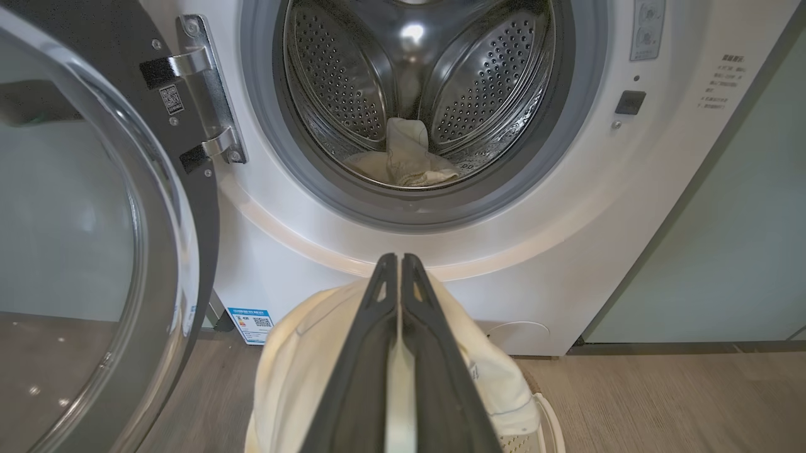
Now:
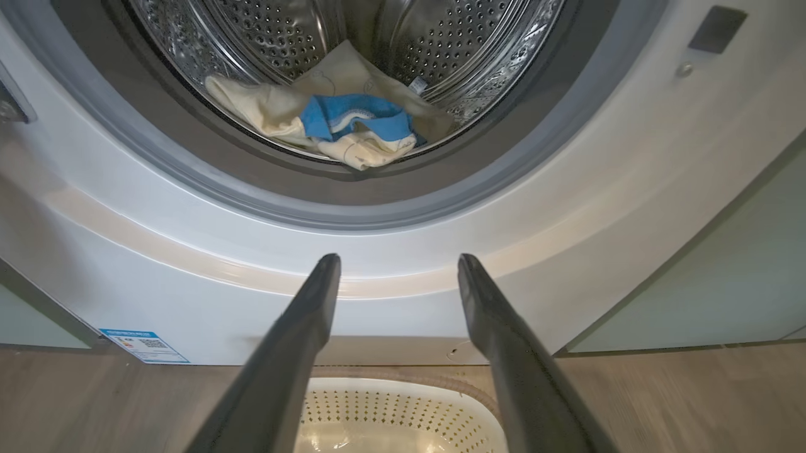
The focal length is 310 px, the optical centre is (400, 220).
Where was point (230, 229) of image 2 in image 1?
[339, 230]
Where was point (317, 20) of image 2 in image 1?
[379, 92]
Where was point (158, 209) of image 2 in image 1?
[300, 217]
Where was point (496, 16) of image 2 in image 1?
[511, 82]
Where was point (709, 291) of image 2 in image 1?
[691, 282]
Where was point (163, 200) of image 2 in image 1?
[304, 211]
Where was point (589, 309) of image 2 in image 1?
[591, 296]
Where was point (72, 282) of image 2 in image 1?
[230, 268]
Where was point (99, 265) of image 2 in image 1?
[254, 254]
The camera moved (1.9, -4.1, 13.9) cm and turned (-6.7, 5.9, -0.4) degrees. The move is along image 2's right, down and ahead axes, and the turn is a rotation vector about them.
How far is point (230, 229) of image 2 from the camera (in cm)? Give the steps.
Same point in image 1: (339, 230)
Lens distortion: small
With the camera's turn undone = (339, 230) rotated by (6.7, -5.9, 0.4) degrees = (305, 193)
Parallax in x = 305 - 230 = 75 px
Pixels from centre = 305 - 400 = -95 px
Depth = (focal length × move right - pixels from centre × move ahead) / parallax = (310 × 1.9 - (-95) × 13.9) / 75 = (589 - (-1320.5)) / 75 = 1909.5 / 75 = 25.5 cm
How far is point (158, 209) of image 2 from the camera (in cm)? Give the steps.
Same point in image 1: (300, 217)
Lens distortion: small
With the camera's turn undone = (300, 217) rotated by (6.7, -5.9, 0.4) degrees = (263, 179)
Parallax in x = 263 - 158 = 105 px
Pixels from centre = 263 - 400 = -137 px
Depth = (focal length × move right - pixels from centre × move ahead) / parallax = (310 × 1.9 - (-137) × 13.9) / 105 = (589 - (-1904.3)) / 105 = 2493.3 / 105 = 23.7 cm
